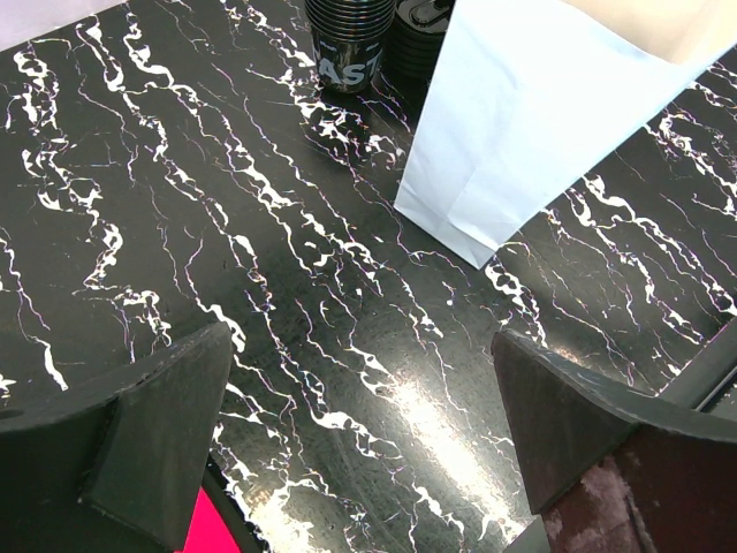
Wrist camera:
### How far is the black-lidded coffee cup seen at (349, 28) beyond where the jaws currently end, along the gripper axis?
~35.7 cm

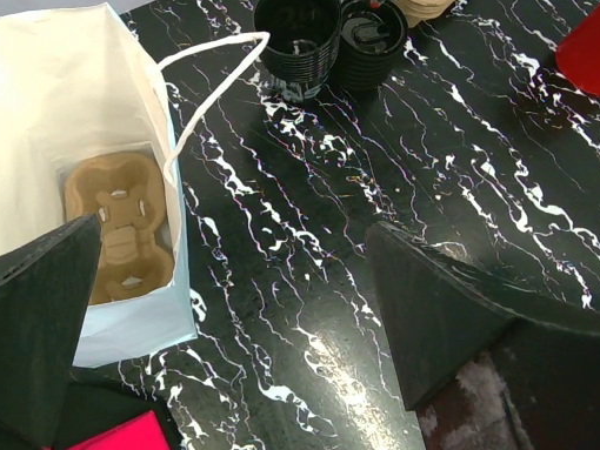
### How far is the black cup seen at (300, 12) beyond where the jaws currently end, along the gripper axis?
~38.2 cm

